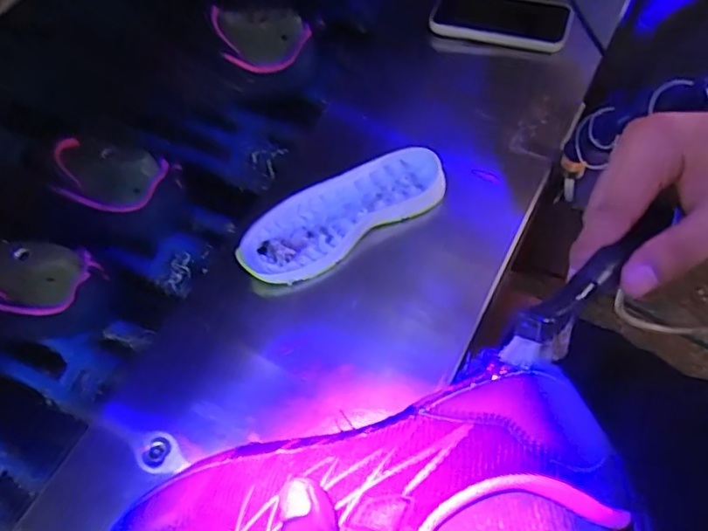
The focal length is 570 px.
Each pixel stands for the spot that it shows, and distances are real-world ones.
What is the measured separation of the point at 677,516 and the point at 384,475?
1.035 ft

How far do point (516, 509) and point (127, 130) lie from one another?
0.59 metres

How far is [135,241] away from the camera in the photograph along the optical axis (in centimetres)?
58.7

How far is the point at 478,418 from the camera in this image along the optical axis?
230 millimetres

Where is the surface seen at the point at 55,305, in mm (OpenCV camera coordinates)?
(-264, 35, 504)

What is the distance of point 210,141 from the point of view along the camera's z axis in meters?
0.67

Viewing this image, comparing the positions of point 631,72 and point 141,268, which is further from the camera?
point 631,72

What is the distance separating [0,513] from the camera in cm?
46.7

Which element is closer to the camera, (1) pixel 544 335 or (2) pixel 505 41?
(1) pixel 544 335

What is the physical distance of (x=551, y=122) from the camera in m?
0.58

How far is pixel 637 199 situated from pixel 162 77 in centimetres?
56.4

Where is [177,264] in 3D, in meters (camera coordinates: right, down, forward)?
(-0.179, -0.001, 0.577)

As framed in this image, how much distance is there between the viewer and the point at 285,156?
2.122ft

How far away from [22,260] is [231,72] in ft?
0.99

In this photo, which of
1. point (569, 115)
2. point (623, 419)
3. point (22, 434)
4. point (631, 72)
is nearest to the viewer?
point (623, 419)

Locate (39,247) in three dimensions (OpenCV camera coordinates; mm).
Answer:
(-274, -16, 496)

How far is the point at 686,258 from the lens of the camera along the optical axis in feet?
0.88

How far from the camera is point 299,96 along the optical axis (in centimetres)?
68.0

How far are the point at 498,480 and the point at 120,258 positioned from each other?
48.3 cm

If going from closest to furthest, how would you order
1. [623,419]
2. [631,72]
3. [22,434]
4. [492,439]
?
[492,439], [623,419], [22,434], [631,72]

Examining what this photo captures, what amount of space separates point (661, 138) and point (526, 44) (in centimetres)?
40.2

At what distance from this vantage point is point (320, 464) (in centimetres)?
24.5

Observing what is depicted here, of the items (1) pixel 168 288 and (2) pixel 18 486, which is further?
(1) pixel 168 288
